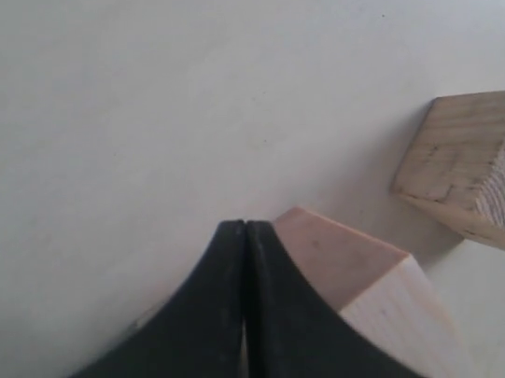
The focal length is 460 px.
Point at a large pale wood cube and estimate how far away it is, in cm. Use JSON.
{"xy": [471, 172], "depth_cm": 16.3}
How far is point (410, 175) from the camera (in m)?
0.19
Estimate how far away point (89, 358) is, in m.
0.17
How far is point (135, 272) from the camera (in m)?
0.17
